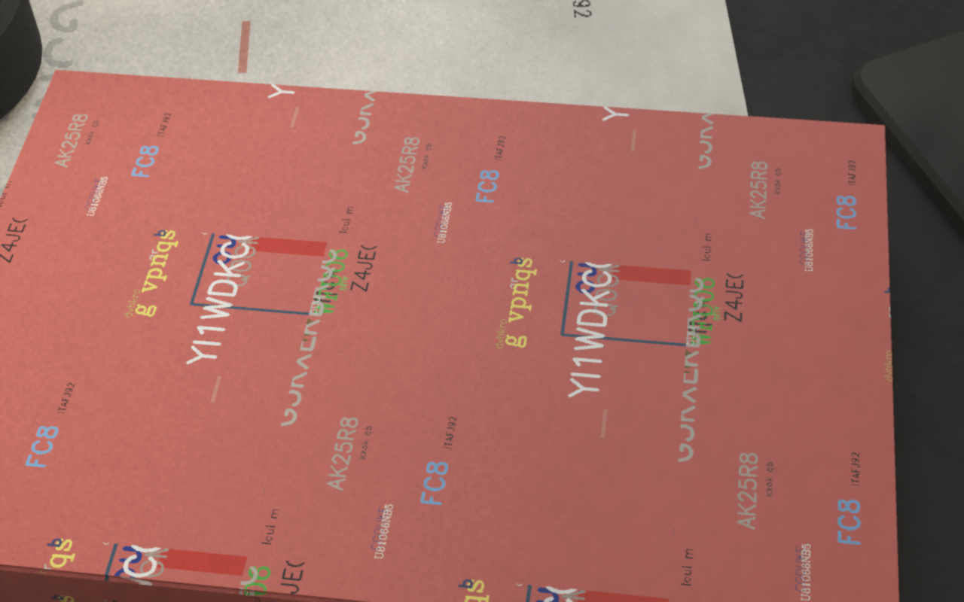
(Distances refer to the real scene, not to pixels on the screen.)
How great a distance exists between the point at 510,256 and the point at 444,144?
0.154 ft

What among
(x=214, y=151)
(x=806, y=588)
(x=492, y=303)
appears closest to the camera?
(x=806, y=588)

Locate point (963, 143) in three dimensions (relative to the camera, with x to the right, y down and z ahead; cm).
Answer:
(14.7, -4.8, 50.1)

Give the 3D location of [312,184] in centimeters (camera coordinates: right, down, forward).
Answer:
(-4.8, -3.3, 46.3)

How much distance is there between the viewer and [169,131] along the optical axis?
0.478 metres

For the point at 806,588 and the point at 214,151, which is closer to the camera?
the point at 806,588

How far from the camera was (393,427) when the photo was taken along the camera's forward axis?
40.9cm

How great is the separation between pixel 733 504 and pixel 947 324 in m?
0.113

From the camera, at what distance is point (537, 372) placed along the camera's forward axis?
0.418m

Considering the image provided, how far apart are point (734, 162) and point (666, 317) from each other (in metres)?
0.060

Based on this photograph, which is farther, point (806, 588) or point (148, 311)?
point (148, 311)

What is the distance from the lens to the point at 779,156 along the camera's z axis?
1.520 feet

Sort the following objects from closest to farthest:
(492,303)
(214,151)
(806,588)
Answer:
(806,588) → (492,303) → (214,151)

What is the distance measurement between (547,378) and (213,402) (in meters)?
0.085

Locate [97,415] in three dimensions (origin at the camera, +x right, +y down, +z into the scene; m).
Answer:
(-0.097, 0.029, 0.415)

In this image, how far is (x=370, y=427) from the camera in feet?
1.344

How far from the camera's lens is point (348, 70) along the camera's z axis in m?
0.542

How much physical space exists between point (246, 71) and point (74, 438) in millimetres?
175

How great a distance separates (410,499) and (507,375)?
44 mm

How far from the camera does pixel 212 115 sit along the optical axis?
1.581ft

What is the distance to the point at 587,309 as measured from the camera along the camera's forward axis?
1.413 ft

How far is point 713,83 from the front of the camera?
20.95 inches
